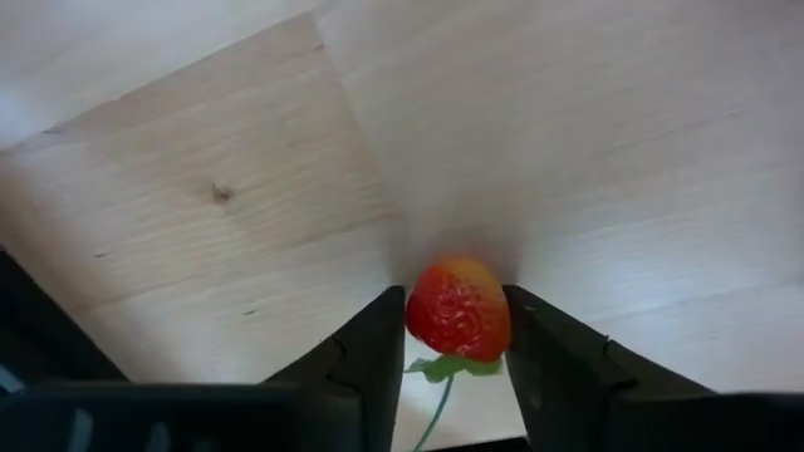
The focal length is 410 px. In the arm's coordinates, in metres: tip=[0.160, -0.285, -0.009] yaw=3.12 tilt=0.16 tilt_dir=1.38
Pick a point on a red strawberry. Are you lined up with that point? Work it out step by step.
Red strawberry: pixel (459, 308)
Where the gripper would land: (443, 301)
Error right in the picture ≈ 0.003 m
Error up in the picture ≈ 0.010 m
Picture right, in the arm's axes = (cos(yaw), sin(yaw)) = (cos(3.12), sin(3.12)) = (-1.000, 0.022)
Picture up, in the arm's axes = (-sin(yaw), cos(yaw)) = (-0.022, -1.000)
Move = error right × picture right + error up × picture up = 0.003 × (-1.000, 0.022) + 0.010 × (-0.022, -1.000) = (-0.003, -0.010) m
New position = tip + move = (0.160, -0.285) + (-0.003, -0.010) = (0.157, -0.295) m
Distance to move = √((-0.003)² + (-0.010)²) = 0.010 m
Lined up (within 0.02 m)? 0.010 < 0.02, so yes
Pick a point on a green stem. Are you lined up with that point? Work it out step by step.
Green stem: pixel (445, 398)
Where the gripper would land: (443, 301)
Error right in the picture ≈ 0.003 m
Error up in the picture ≈ -0.043 m
Picture right, in the arm's axes = (cos(yaw), sin(yaw)) = (cos(3.12), sin(3.12)) = (-1.000, 0.022)
Picture up, in the arm's axes = (-sin(yaw), cos(yaw)) = (-0.022, -1.000)
Move = error right × picture right + error up × picture up = 0.003 × (-1.000, 0.022) + (-0.043) × (-0.022, -1.000) = (-0.002, 0.043) m
New position = tip + move = (0.160, -0.285) + (-0.002, 0.043) = (0.158, -0.242) m
Distance to move = √((-0.002)² + 0.043²) = 0.043 m
Lined up (within 0.02 m)? 0.043 ≥ 0.02, so no
